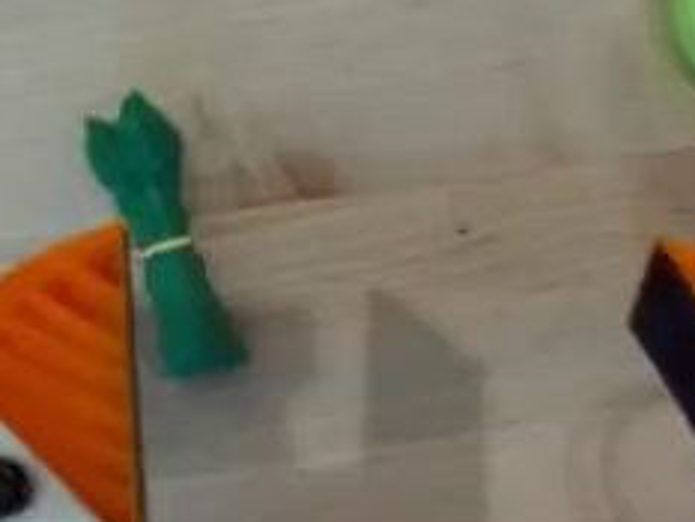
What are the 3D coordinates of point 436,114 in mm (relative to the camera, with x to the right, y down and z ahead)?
(32, -55, 422)

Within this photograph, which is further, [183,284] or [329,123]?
[329,123]

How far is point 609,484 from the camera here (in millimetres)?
419

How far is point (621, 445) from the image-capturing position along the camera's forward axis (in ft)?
1.385

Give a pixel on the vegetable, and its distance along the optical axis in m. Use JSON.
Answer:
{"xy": [165, 249], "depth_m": 0.364}

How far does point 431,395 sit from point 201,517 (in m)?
0.094

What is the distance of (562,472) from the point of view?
0.415m

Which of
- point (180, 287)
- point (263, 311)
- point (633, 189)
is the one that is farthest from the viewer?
point (633, 189)

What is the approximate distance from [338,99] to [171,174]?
0.249ft

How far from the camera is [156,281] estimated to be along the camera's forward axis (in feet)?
1.196

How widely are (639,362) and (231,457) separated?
0.510ft

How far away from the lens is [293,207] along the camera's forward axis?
40.2 cm

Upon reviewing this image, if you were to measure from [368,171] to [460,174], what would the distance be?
35mm

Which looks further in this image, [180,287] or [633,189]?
[633,189]

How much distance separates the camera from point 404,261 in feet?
1.346

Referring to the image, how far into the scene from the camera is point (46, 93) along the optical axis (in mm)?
383

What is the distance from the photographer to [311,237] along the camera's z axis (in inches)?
15.83

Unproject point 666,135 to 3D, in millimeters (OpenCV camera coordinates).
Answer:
(119, -48, 445)
